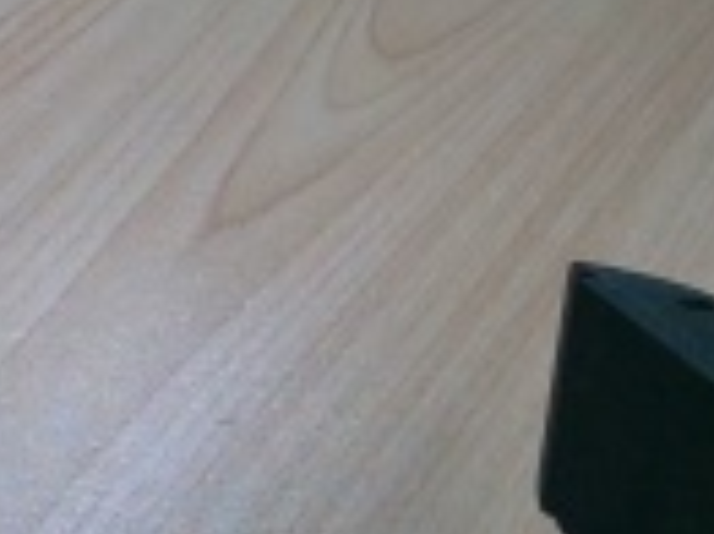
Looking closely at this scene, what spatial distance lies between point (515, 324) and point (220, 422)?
0.04 metres

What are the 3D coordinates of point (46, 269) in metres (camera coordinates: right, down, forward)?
(-0.045, 0.000, 0.166)

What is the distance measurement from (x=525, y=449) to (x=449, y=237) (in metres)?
0.04

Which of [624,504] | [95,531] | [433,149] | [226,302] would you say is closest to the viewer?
[624,504]

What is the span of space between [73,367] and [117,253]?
0.02 m

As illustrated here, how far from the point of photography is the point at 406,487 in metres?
0.15

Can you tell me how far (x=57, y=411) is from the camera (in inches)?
5.93

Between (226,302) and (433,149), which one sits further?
(433,149)

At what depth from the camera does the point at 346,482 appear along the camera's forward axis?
14.9 cm

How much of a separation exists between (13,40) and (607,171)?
0.10 metres

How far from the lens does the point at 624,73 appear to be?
7.94 inches

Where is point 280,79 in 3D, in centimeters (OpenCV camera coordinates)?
(-1.3, -3.1, 19.6)

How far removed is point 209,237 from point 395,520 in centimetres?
5.0

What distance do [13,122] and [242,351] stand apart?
5.8 cm

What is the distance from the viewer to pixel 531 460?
0.15m

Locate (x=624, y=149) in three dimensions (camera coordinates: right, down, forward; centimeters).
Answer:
(3.8, -1.7, 19.1)

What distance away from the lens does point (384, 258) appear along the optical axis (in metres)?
0.17

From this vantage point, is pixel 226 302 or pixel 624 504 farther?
pixel 226 302

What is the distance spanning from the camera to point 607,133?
0.19 metres

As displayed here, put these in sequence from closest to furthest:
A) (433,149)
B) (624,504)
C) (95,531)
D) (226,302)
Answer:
(624,504), (95,531), (226,302), (433,149)

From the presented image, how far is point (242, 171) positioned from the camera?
182mm

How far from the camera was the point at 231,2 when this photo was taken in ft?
0.68

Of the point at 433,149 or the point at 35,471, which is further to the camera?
the point at 433,149
